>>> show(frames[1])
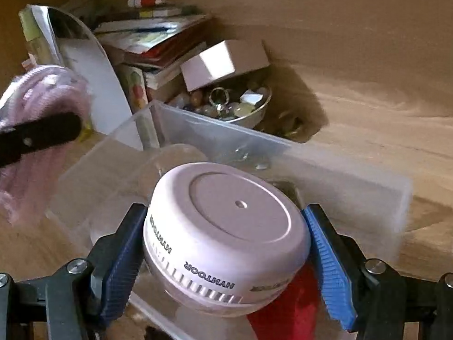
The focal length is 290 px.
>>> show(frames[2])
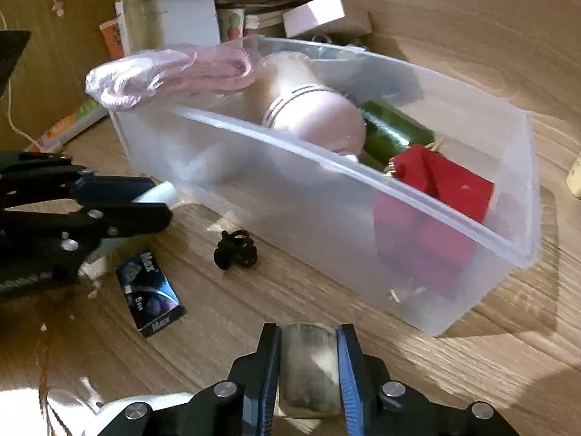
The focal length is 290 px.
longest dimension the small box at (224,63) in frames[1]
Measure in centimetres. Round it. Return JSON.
{"result_cm": 10}
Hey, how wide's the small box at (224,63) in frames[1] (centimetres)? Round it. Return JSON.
{"result_cm": 4}
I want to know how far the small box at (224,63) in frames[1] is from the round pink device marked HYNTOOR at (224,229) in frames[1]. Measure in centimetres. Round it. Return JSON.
{"result_cm": 22}
